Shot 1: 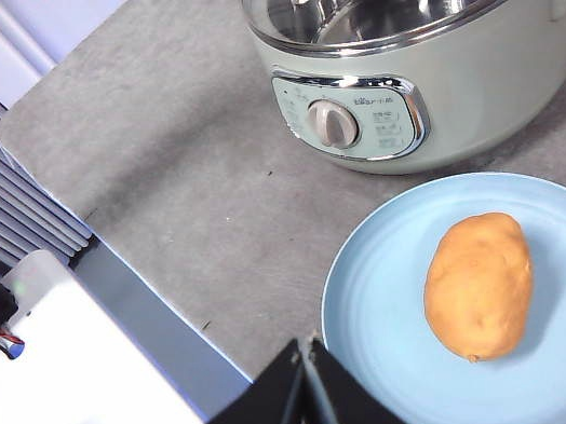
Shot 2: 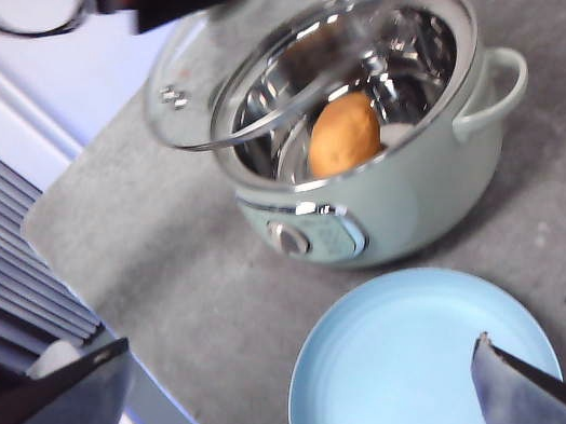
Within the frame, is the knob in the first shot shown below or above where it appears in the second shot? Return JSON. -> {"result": "above"}
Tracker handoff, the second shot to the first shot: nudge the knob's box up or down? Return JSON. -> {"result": "up"}
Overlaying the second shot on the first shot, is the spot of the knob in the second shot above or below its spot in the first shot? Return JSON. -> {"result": "below"}
